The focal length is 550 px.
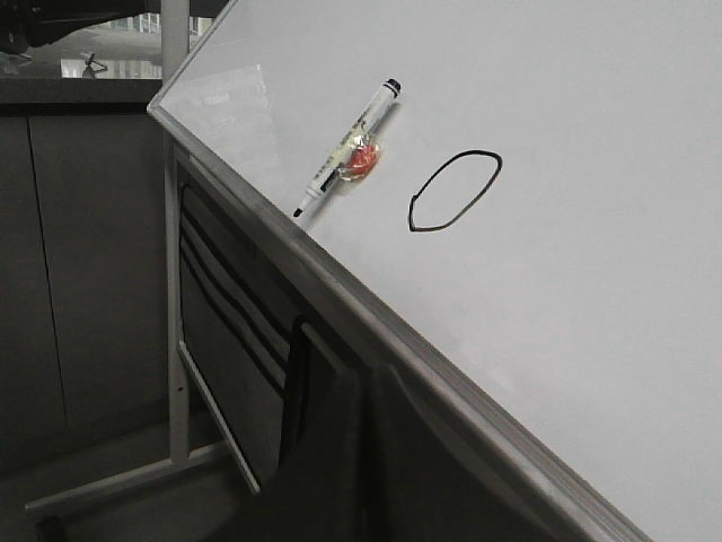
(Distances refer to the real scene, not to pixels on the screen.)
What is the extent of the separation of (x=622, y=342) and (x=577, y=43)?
8.35 inches

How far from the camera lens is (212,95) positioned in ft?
2.284

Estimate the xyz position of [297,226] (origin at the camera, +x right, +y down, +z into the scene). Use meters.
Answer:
(-0.059, -0.028, 0.479)

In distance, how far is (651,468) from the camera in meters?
0.244

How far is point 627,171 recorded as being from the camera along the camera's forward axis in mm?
312

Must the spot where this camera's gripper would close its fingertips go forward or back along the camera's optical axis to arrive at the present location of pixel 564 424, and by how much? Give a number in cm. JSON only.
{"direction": "forward", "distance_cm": 15.7}

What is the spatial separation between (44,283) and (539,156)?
986 mm

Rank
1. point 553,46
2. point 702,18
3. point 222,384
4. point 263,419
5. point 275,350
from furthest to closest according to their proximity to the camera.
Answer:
1. point 222,384
2. point 263,419
3. point 275,350
4. point 553,46
5. point 702,18

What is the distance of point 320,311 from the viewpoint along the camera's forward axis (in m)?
0.447

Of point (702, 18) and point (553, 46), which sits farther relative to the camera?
point (553, 46)

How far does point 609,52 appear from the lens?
1.165 ft

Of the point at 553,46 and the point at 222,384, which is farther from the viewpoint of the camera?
the point at 222,384

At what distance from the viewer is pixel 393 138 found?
0.450 meters

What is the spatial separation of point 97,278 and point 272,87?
672 mm

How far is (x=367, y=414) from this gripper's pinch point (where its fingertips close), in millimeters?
25

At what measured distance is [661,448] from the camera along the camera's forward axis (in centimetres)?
24.5

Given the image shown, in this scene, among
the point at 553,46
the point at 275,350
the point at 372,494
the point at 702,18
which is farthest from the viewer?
the point at 275,350

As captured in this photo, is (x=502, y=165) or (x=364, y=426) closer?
(x=364, y=426)

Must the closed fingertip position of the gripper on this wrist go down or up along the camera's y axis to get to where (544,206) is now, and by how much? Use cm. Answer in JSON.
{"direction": "up", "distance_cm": 6.4}

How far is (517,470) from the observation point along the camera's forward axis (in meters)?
0.273

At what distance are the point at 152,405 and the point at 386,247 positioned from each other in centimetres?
108.7

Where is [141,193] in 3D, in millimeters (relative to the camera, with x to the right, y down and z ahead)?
(-426, -125, 1056)

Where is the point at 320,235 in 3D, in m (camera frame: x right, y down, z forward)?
(-0.037, -0.019, 0.452)

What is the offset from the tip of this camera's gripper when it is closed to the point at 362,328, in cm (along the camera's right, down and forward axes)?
(-0.3, 1.6, 26.2)

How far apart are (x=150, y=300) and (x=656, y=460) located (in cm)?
109.0

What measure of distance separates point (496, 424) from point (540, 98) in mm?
217

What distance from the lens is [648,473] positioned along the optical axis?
244mm
